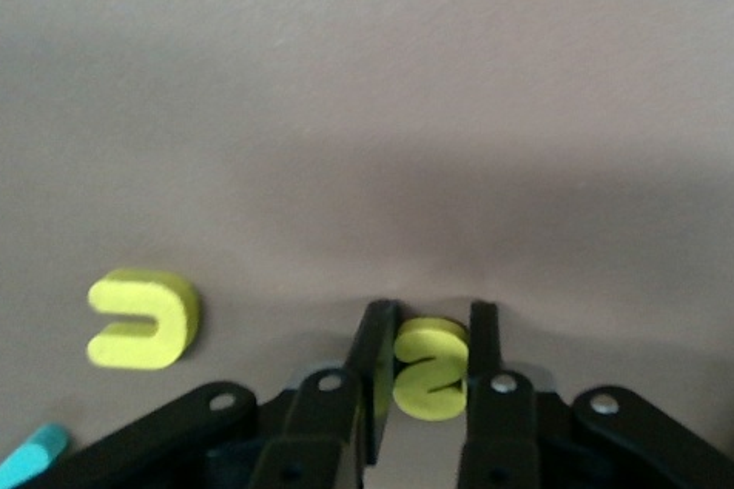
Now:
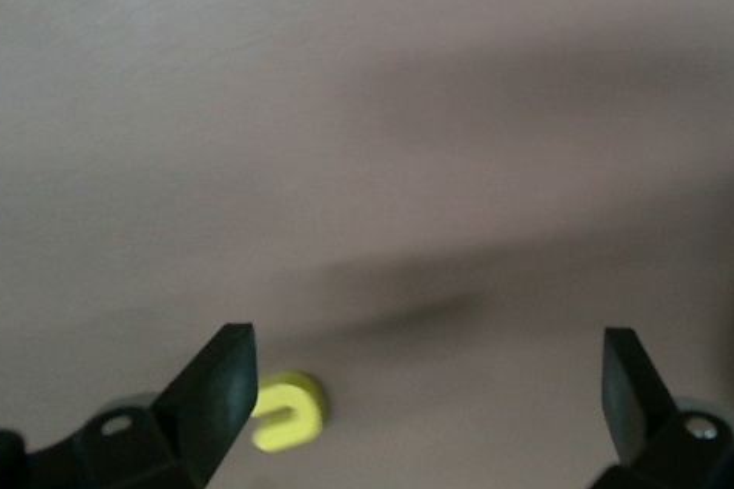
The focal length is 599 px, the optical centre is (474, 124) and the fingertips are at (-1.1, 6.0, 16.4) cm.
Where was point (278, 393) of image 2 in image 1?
[147, 297]
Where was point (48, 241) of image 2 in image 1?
out of view
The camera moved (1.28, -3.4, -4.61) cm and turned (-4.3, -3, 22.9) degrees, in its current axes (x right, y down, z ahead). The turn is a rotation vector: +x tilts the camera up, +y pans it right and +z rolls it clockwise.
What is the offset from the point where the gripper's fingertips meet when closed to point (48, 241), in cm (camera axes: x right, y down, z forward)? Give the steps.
Same point in image 1: out of view, so can't triangulate
Estimated depth ≈ 19.7 cm
Right of the camera ≈ -14.2 cm
Down from the camera ≈ 3.9 cm
Offset = (right, down, depth) - fingertips = (-14.2, 3.9, 19.7) - (-1.1, 6.0, 16.4) = (-13.1, -2.1, 3.3) cm
Is that point where the fingertips would close? no
